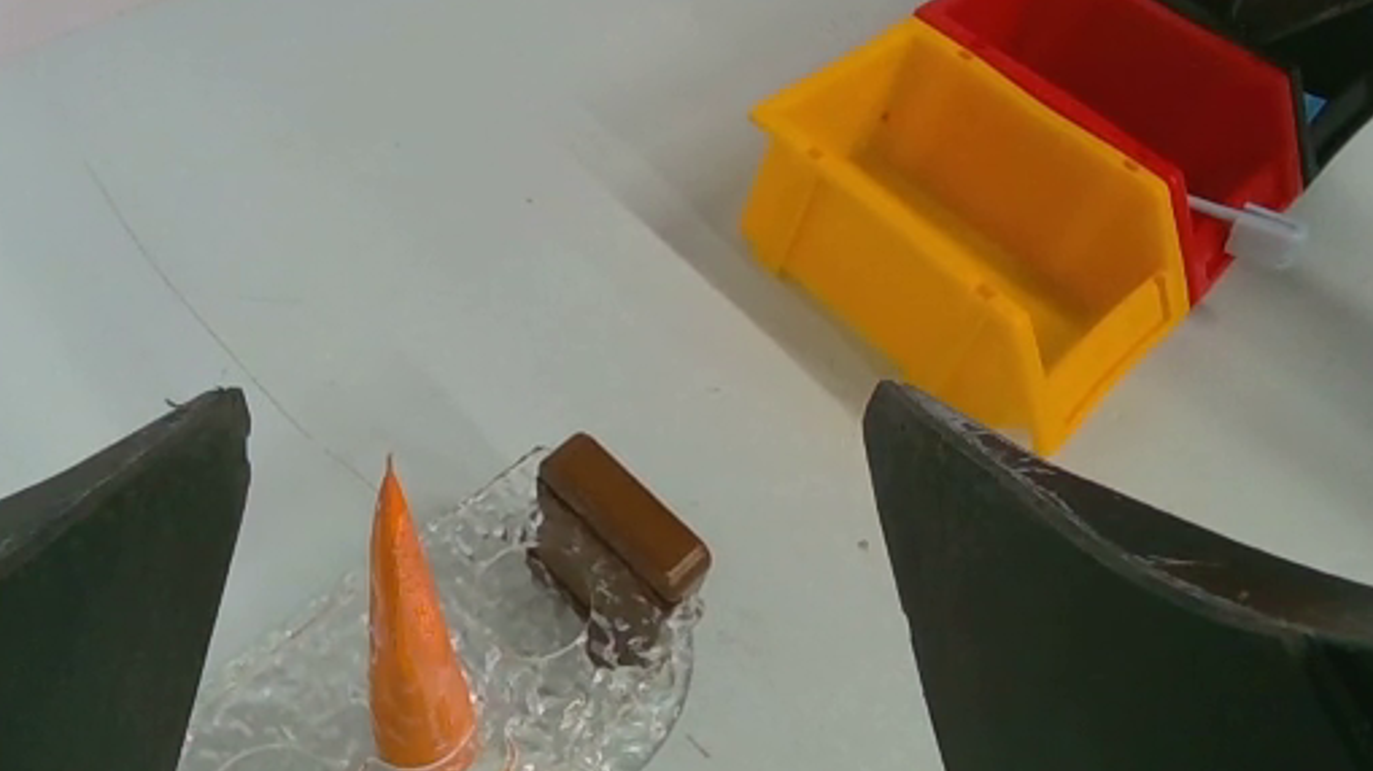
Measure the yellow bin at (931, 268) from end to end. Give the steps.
Physical size ≈ 19.2 cm
Edges: (768, 101), (1145, 352)
Apparent size = sqrt((1145 - 768)^2 + (352 - 101)^2) = 453 px
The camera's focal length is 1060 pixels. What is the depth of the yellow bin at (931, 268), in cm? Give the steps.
Distance = focal length * physical size / apparent size = 1060 * 19.2 / 453 = 44.9 cm
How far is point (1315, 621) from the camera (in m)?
0.075
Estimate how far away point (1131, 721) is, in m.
0.082
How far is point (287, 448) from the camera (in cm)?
41.2
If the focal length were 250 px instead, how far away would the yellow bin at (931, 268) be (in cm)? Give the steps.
Distance = focal length * physical size / apparent size = 250 * 19.2 / 453 = 10.6 cm
